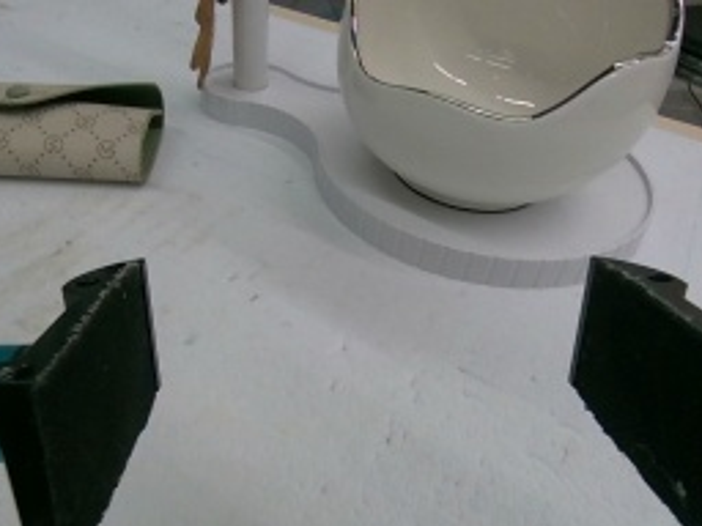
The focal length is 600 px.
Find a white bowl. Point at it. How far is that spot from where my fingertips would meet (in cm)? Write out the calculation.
Where the fingertips would meet: at (364, 362), depth ≈ 11.2 cm
White bowl: at (505, 89), depth ≈ 29.9 cm
Ahead = object depth - fingertip depth = 29.9 - 11.2 = 18.7 cm
Right of the fingertips ≈ 8.6 cm
Down from the fingertips ≈ -12.7 cm
Total distance = √(ahead² + right² + down²) = √(18.7² + 8.6² + (-12.7)²) = 24.2 cm
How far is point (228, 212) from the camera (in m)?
0.276
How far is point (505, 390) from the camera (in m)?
0.211
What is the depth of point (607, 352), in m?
0.101
